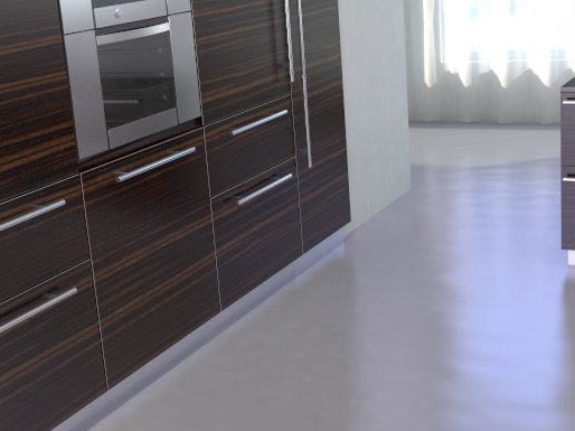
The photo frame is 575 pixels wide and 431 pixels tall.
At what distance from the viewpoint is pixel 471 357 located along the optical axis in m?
3.84

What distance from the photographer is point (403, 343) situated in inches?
158

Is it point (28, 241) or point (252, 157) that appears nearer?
point (28, 241)

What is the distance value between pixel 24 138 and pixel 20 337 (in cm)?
63

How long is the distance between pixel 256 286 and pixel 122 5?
5.02 ft

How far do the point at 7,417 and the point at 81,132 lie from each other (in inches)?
37.5

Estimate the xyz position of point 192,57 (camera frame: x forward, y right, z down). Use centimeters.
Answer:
(388, -37, -62)

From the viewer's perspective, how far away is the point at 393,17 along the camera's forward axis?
234 inches

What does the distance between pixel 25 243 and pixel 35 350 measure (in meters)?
0.35

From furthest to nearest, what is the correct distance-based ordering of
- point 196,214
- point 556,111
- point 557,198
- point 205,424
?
point 556,111, point 557,198, point 196,214, point 205,424

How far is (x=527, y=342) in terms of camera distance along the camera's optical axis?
394cm

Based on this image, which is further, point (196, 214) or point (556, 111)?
point (556, 111)

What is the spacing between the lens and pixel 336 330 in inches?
165

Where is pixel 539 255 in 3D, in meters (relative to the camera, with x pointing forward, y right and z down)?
(4.93, 1.23, 0.20)

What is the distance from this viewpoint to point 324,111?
5008 millimetres

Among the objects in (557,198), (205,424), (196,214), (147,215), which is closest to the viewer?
(205,424)

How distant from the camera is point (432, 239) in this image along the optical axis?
17.4 feet

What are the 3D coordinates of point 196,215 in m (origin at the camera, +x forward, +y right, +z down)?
(3.98, -0.37, 0.00)

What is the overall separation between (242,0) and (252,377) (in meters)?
1.59

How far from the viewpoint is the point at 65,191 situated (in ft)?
10.6

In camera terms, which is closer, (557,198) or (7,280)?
(7,280)

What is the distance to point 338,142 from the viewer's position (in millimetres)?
5178

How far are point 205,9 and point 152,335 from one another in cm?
131
